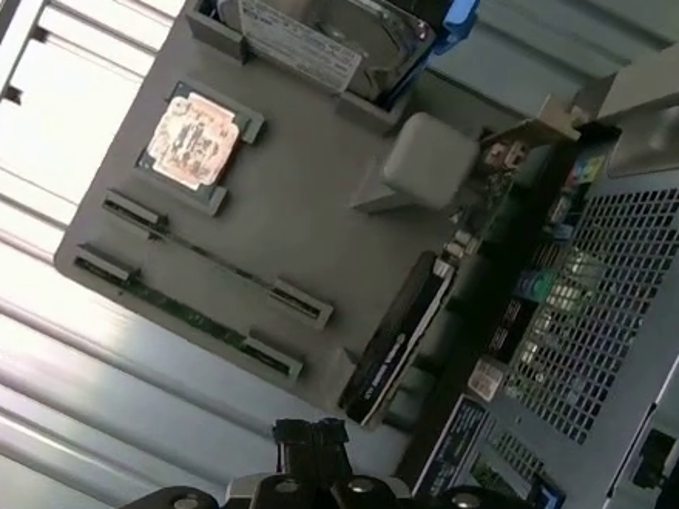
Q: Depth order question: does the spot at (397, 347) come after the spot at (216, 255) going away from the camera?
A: No
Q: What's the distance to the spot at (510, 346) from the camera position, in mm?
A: The spot at (510, 346) sits about 336 mm away.
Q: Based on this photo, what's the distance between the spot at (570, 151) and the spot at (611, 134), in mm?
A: I get 32 mm.
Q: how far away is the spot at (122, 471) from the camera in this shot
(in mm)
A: 361 mm from the camera.
